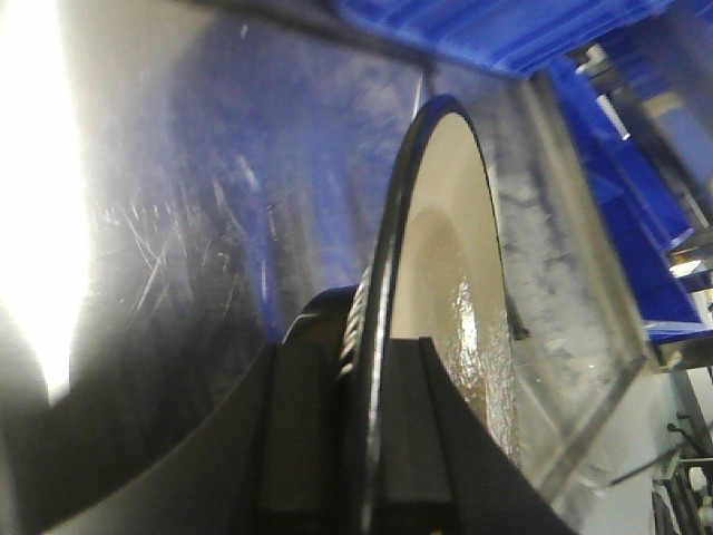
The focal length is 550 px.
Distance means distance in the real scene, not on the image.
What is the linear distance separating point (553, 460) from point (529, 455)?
35 mm

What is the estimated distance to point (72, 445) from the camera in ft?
0.625

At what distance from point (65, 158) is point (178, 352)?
0.091 m

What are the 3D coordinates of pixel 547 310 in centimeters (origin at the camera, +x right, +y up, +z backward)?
(18.9, -6.2, -51.9)

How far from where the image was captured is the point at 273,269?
0.280m

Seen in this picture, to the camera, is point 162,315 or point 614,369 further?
point 614,369

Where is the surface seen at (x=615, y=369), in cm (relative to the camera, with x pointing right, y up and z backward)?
(29.7, -13.8, -61.1)

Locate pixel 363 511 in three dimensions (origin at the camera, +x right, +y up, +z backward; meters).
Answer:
(0.002, -0.035, -0.072)

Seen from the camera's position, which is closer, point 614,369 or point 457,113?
point 457,113

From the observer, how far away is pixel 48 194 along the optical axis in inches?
8.40

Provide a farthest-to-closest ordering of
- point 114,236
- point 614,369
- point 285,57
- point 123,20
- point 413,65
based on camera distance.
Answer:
point 614,369
point 413,65
point 285,57
point 123,20
point 114,236

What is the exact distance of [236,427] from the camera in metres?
0.081

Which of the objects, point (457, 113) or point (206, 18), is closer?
point (457, 113)

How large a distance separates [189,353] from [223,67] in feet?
0.522

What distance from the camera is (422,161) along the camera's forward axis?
0.413ft

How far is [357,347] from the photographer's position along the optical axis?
0.089 metres

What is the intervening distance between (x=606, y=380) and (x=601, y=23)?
1.190ft

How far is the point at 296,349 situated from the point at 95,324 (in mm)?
134

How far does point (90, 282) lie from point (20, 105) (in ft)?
0.249

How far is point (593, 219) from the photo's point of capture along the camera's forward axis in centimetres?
72.0

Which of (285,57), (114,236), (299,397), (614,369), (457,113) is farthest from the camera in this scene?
(614,369)

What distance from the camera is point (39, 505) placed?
0.177 meters

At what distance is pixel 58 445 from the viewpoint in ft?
0.614
